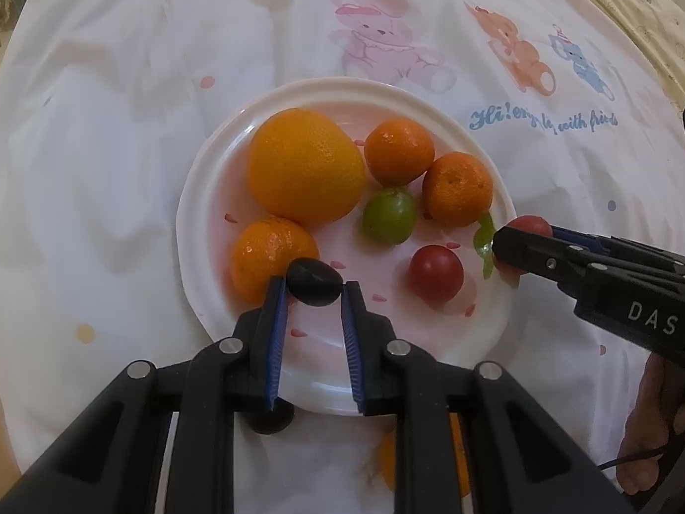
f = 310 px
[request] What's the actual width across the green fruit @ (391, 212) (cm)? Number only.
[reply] 3.0
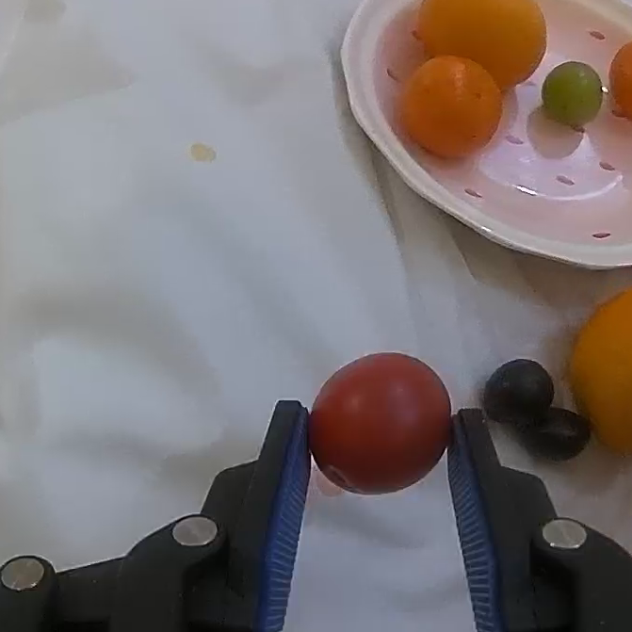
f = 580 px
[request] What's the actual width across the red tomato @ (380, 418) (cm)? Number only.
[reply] 2.8
